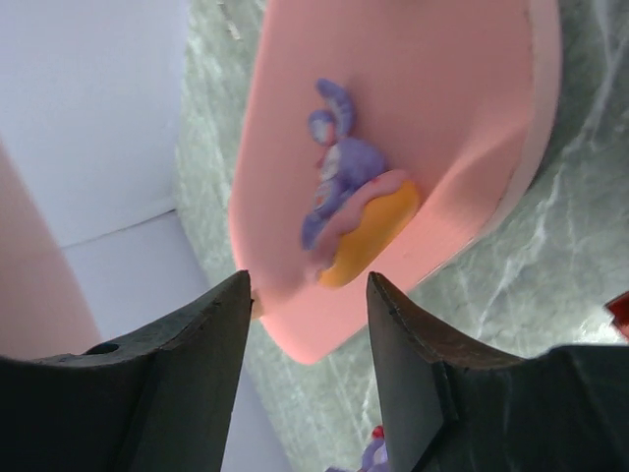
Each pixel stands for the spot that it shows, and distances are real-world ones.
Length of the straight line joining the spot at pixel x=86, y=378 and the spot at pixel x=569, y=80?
about 163 mm
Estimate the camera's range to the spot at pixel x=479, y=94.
about 135 mm
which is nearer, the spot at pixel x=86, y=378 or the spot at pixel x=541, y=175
the spot at pixel x=86, y=378
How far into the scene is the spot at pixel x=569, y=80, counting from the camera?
about 135 mm
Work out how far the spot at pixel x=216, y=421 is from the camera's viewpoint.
about 101 mm
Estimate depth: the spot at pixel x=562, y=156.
about 146 mm
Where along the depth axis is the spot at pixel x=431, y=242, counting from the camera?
about 178 mm
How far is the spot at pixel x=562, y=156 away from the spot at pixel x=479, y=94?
about 43 mm
